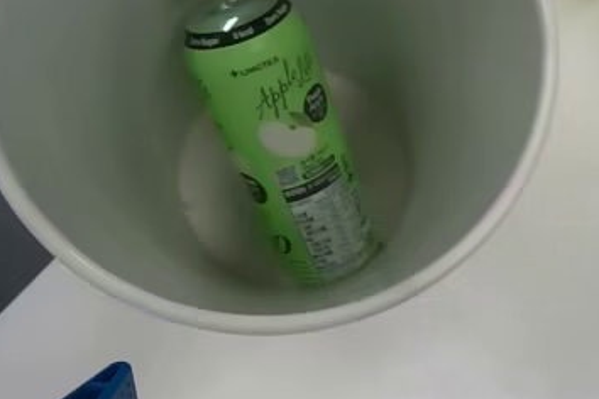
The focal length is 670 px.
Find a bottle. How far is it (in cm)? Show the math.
Position in the image: (261, 76)
Opposite edges: (216, 126), (323, 75)
Size in pixels = √((323 − 216)² + (126 − 75)²) = 119 px
True size ≈ 6.0 cm
Depth = focal length × true size ÷ size in pixels = 670 × 6.0 ÷ 119 = 33.8 cm
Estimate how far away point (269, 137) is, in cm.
33.3
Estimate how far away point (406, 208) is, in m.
0.44
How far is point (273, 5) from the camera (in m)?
0.32
